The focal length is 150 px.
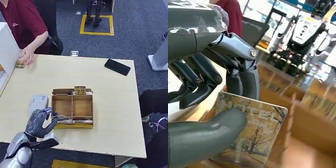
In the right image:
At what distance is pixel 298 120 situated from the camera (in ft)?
0.721

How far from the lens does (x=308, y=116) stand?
0.215 m

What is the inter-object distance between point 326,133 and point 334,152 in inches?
1.44

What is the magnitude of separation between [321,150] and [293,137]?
4.6 centimetres

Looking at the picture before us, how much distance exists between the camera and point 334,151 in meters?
0.227

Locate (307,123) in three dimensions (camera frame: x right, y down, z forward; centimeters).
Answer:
(8.0, 5.6, 21.9)

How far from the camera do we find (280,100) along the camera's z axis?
0.213m

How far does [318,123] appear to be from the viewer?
215 mm

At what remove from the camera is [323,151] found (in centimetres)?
23.2

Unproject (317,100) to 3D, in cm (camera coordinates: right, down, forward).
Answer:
(9.4, 2.4, 22.2)

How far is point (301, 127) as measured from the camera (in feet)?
0.735

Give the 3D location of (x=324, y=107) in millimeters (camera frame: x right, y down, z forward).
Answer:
(105, 34, 222)

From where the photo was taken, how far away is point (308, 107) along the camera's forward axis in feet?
0.737

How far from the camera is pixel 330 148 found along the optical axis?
0.226 meters
